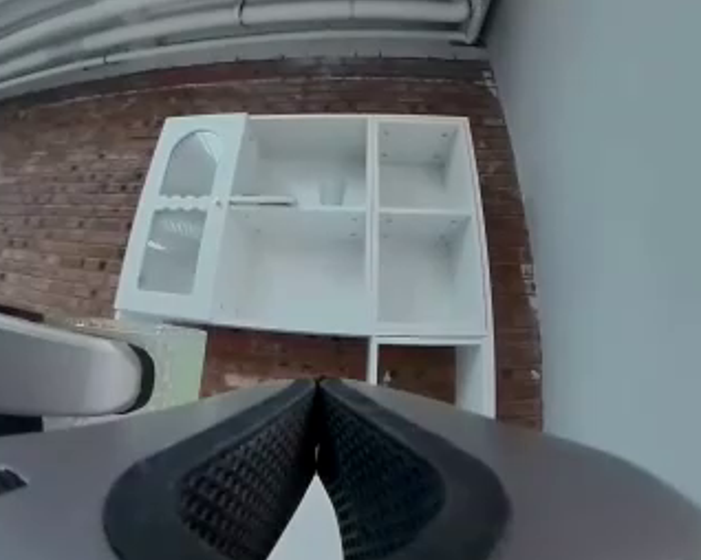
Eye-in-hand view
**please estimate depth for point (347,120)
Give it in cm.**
93.3

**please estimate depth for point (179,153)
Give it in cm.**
90.9

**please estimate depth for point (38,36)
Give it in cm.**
99.0

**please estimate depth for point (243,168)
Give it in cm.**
94.9

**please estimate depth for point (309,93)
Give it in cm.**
131.4

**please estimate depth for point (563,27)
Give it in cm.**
75.4

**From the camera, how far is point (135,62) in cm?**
134.6

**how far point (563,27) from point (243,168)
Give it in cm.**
110.9

